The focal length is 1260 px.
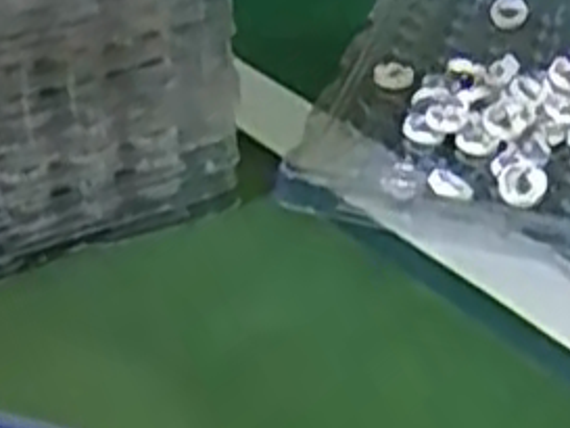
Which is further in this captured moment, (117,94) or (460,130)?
(460,130)

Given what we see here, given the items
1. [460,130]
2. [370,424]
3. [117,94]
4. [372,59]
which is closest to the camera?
[370,424]

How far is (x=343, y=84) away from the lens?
70.2cm

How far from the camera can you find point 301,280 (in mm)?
553

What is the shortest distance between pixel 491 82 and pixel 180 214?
225mm

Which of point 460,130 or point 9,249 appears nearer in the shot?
point 9,249

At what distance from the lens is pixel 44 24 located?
1.662ft

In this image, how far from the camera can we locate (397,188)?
1.984 feet

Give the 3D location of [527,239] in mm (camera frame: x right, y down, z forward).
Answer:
(113, 12, 582)

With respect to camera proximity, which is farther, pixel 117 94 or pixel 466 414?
pixel 117 94

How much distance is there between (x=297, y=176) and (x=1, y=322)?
6.04 inches

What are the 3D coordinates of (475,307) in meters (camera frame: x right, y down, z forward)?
(0.083, 0.041, 0.546)

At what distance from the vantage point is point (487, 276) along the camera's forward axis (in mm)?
560

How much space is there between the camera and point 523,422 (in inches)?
18.91

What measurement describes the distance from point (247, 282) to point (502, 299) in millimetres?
112

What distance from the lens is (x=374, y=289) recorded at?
55.2cm

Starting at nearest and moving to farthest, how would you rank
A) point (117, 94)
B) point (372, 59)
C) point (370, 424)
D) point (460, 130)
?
1. point (370, 424)
2. point (117, 94)
3. point (460, 130)
4. point (372, 59)

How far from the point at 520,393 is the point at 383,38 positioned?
0.325 m

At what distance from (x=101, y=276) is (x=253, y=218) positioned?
8.1 centimetres

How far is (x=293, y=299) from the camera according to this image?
1.778 ft

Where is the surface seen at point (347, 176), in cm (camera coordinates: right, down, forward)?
(3.1, -1.9, 62.0)

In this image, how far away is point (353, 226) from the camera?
1.928ft

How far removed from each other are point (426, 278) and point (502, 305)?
37mm
